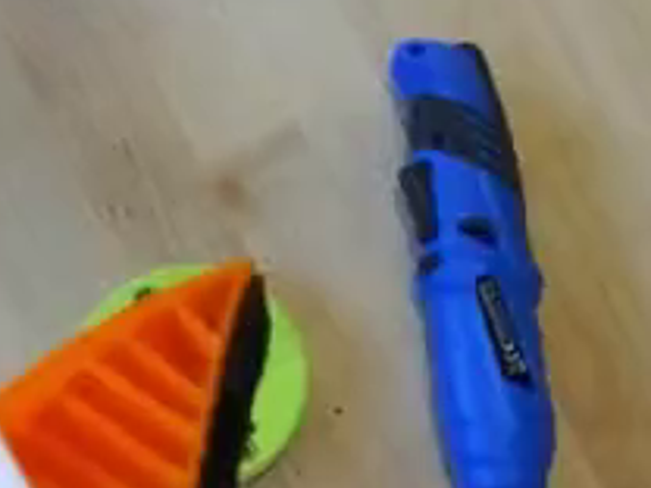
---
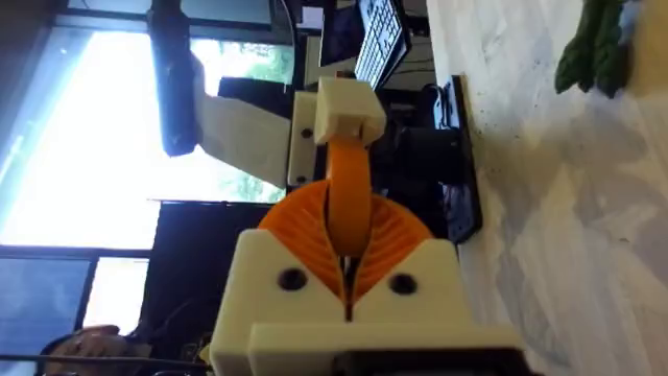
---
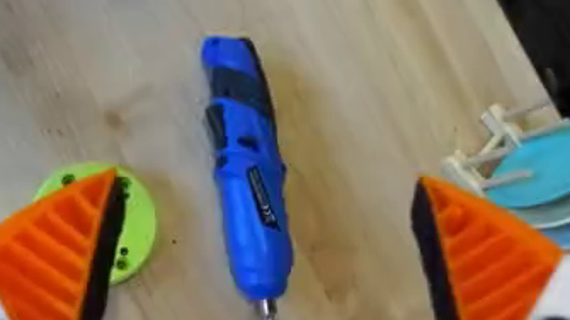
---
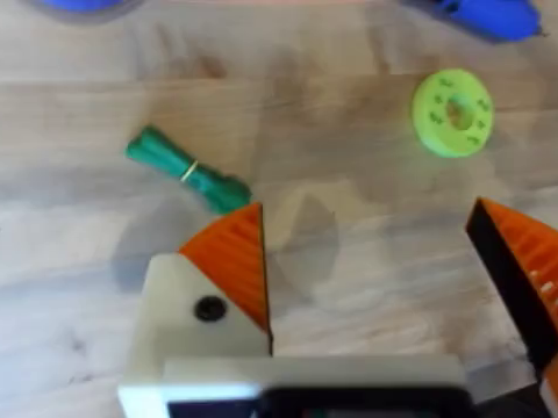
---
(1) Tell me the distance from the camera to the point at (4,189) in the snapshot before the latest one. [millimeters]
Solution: 431 mm, roughly.
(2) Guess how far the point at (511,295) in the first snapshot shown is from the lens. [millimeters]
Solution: The point at (511,295) in the first snapshot shown sits about 464 mm away.
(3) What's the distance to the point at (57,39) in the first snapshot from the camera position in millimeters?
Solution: It's about 500 mm away.
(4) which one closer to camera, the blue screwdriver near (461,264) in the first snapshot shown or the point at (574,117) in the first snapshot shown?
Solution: The blue screwdriver near (461,264) in the first snapshot shown is closer to the camera.
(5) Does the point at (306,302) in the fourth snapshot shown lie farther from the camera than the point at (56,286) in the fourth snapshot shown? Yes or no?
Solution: yes
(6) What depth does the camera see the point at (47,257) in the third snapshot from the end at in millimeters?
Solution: 2339 mm, roughly.
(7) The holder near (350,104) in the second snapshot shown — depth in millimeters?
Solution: That's 215 mm.
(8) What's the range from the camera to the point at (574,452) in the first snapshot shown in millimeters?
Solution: It's roughly 494 mm from the lens.
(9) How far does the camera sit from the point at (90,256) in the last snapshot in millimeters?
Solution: Around 316 mm.
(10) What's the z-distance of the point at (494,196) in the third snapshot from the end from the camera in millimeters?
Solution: It's roughly 373 mm from the lens.
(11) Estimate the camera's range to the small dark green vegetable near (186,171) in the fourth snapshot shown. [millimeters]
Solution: I'd say 325 mm.
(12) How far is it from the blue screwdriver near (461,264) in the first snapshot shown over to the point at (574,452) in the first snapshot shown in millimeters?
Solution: I get 104 mm.
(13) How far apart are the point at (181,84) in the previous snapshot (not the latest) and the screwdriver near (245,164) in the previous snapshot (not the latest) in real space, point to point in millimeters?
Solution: Close to 94 mm.
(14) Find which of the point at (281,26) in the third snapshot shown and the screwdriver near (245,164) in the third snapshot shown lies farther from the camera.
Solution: The point at (281,26) in the third snapshot shown is the more distant one.
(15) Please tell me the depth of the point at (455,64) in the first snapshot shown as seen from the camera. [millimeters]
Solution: The camera is 497 mm from the point at (455,64) in the first snapshot shown.
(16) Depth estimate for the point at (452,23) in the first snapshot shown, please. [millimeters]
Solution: Maybe 540 mm.
